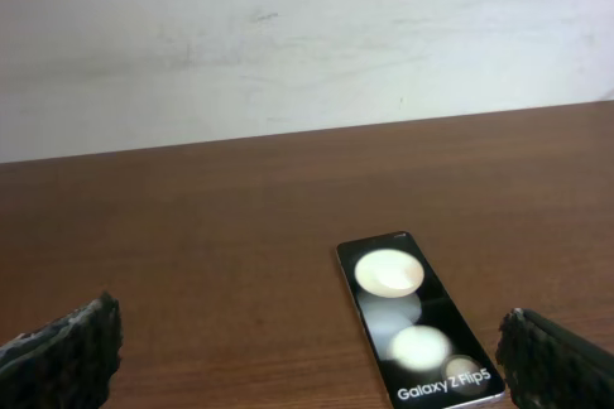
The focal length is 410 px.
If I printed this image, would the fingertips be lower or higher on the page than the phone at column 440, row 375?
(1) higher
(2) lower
(1) higher
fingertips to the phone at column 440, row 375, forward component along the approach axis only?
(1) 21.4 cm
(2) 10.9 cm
(2) 10.9 cm
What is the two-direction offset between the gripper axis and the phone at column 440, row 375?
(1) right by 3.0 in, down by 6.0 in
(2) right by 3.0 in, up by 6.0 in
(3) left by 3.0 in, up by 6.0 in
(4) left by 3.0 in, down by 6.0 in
(1) right by 3.0 in, down by 6.0 in
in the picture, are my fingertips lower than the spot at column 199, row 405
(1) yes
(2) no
(2) no
